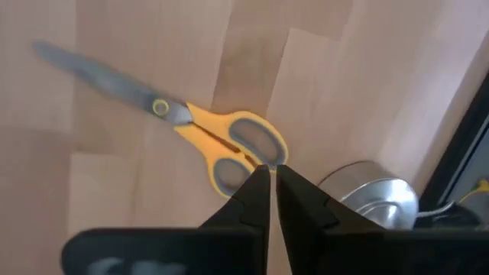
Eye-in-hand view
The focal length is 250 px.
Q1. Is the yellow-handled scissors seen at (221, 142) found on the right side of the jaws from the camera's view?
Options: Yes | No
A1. No

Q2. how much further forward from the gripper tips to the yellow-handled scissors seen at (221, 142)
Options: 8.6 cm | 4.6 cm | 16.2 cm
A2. 8.6 cm

